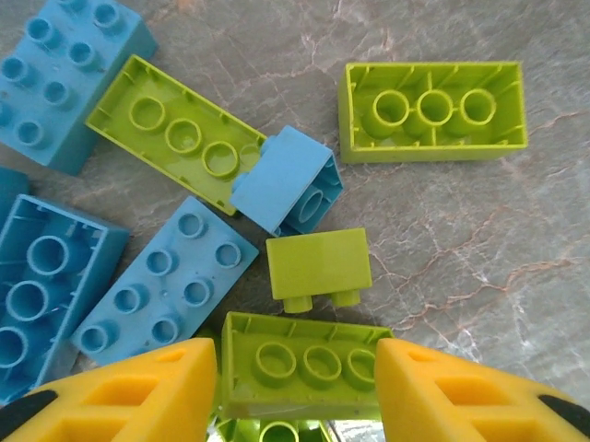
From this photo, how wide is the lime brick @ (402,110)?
1.4 in
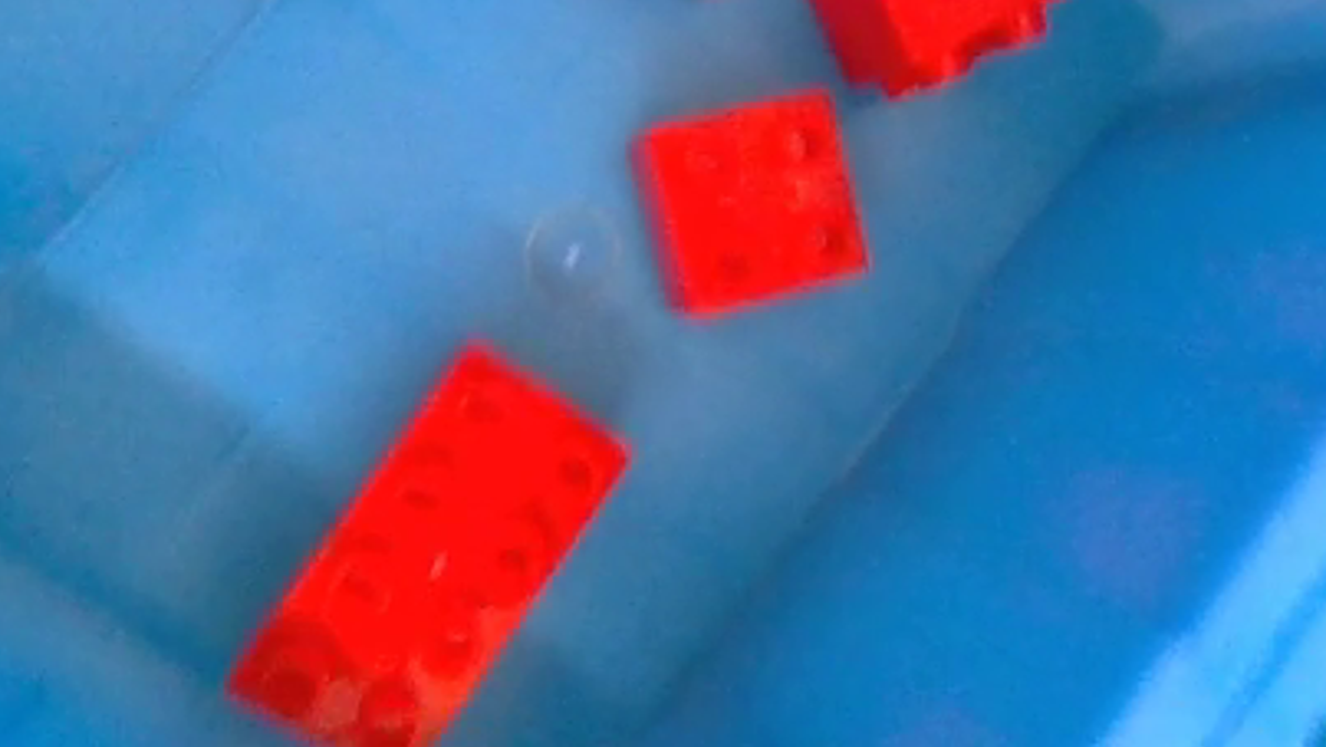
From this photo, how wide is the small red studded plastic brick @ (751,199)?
1.3 in
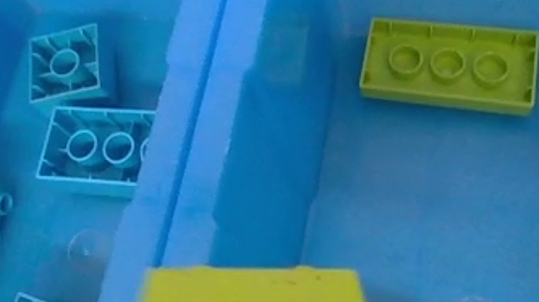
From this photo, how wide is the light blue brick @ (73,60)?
1.4 in
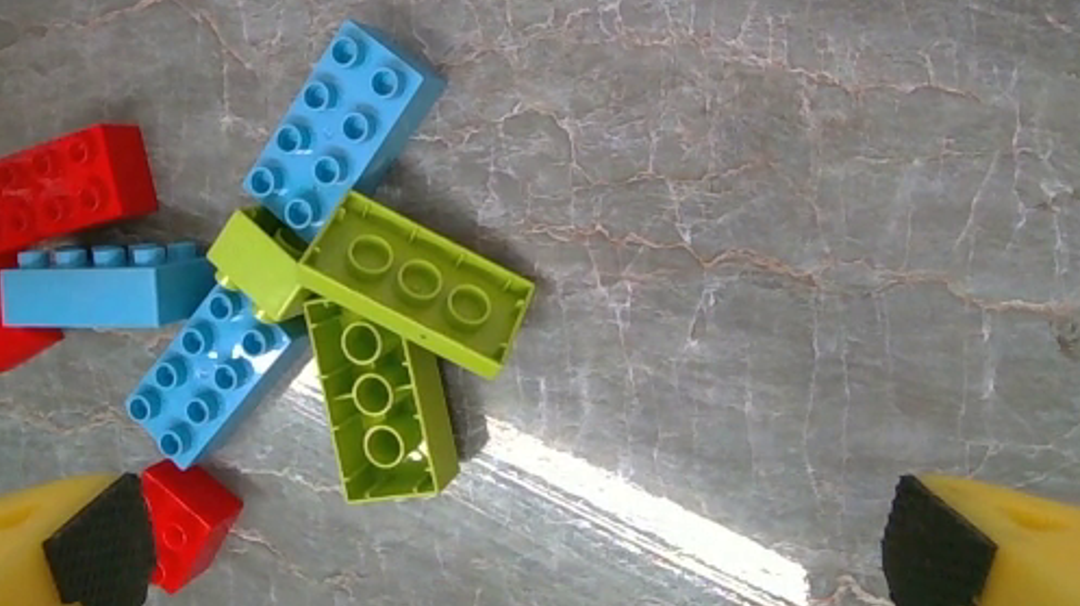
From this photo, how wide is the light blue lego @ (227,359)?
1.3 in
